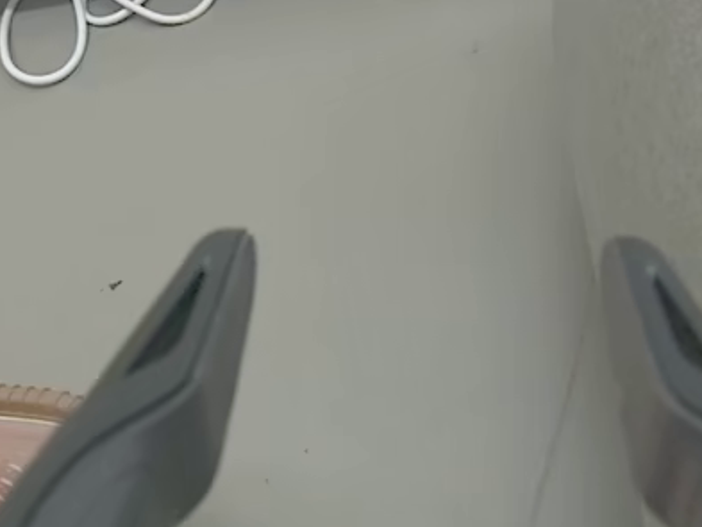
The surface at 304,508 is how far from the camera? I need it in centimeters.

about 47.0 centimetres

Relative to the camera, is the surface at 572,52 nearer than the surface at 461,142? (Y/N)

Y

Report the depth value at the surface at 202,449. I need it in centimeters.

about 8.8 centimetres

